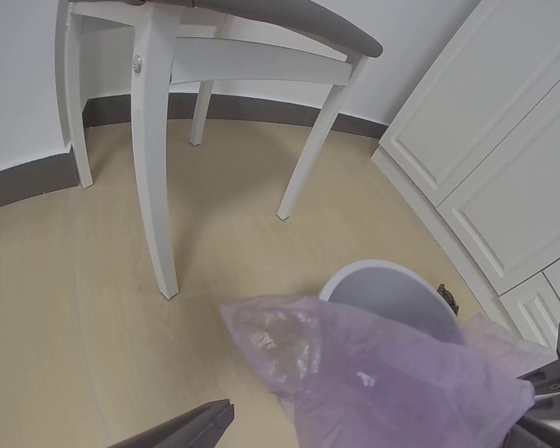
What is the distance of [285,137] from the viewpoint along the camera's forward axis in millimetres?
956

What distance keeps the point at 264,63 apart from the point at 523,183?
0.779 meters

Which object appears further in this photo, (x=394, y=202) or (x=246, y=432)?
(x=394, y=202)

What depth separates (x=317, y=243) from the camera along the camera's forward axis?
24.53 inches

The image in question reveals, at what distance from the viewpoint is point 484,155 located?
0.631 meters

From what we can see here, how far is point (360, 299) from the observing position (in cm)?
28.5

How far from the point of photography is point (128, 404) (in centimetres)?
28.9

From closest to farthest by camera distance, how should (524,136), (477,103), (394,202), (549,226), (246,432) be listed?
(246,432) → (549,226) → (524,136) → (477,103) → (394,202)

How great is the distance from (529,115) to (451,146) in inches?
11.31

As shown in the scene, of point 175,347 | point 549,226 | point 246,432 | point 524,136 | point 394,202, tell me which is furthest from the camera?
point 394,202

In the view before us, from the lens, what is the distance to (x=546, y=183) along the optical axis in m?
0.461

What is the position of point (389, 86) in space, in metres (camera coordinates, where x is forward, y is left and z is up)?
(1.035, -0.464, 0.665)

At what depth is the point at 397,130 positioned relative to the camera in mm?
925

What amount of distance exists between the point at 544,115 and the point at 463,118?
0.888 ft

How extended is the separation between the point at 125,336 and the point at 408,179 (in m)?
1.017

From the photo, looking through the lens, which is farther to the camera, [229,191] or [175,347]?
[229,191]

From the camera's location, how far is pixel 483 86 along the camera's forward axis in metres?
0.604

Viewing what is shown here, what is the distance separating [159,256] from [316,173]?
626mm

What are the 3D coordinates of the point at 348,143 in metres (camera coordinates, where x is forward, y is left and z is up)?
(1.115, -0.300, 0.379)

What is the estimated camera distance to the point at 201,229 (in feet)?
1.804

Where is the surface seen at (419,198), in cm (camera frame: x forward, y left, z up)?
(87.6, -53.4, 12.0)

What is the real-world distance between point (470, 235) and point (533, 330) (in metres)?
0.401
